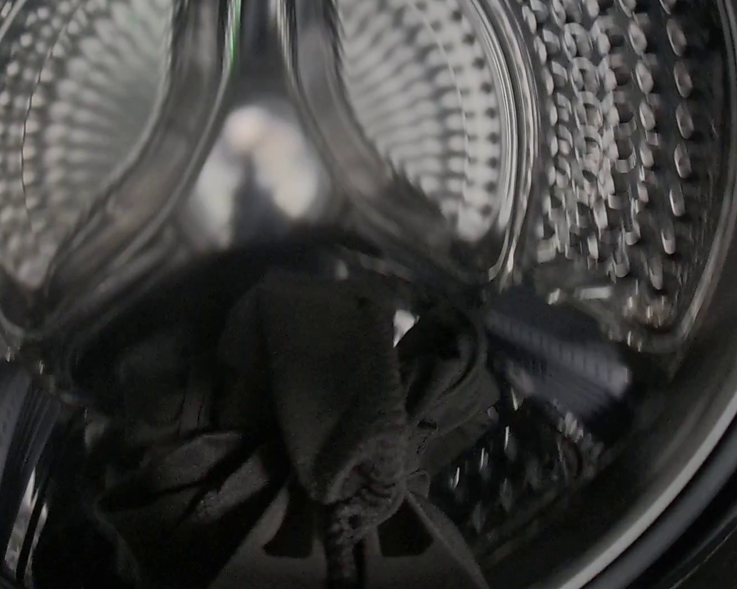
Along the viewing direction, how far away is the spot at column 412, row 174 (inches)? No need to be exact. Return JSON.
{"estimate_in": 9}
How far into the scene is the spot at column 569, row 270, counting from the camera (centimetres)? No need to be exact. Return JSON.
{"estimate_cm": 24}
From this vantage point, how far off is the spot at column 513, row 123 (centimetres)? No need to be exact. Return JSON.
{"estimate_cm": 25}
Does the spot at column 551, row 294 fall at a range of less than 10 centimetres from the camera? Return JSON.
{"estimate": false}
